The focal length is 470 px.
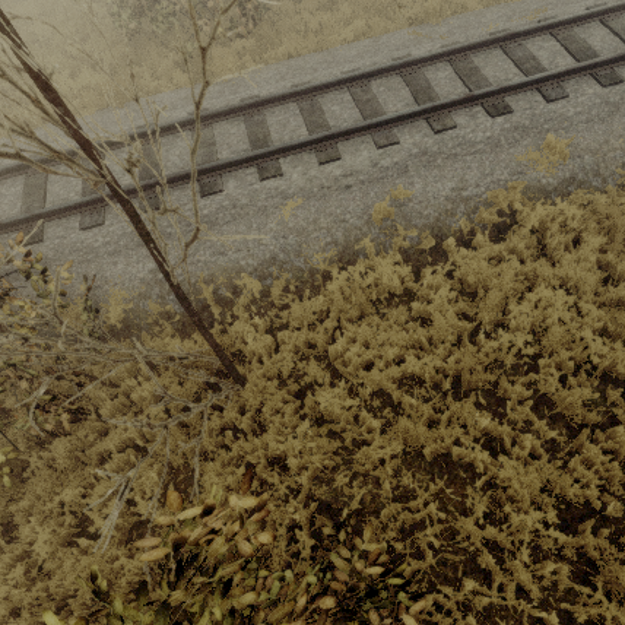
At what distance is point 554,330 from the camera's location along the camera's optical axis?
5.81 metres

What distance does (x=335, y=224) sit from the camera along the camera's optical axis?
301 inches

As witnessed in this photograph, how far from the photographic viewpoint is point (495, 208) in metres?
7.20

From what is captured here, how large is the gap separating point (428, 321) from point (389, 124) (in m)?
4.04

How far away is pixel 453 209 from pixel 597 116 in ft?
10.5

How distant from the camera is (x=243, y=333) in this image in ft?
23.5

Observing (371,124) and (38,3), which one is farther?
(38,3)

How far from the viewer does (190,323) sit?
7.55m

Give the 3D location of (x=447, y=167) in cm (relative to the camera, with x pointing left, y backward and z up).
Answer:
(-230, -793, 241)

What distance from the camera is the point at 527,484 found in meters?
4.90

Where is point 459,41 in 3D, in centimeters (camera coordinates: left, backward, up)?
(-298, -966, 537)

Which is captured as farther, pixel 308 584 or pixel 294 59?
pixel 294 59

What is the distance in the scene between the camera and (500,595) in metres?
4.47

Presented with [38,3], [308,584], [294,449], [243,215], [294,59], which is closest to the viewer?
[308,584]

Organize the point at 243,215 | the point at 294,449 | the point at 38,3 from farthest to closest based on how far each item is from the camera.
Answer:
the point at 38,3 → the point at 243,215 → the point at 294,449

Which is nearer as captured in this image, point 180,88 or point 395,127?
point 395,127

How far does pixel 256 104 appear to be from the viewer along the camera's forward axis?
30.9ft

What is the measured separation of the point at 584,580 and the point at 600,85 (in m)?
8.07

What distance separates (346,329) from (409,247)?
1803 mm

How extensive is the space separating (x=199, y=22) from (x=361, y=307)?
8335 millimetres

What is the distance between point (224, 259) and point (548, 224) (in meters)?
5.09

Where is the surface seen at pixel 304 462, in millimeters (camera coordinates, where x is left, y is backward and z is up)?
(85, -5789, -1906)

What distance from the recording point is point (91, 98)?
36.6ft
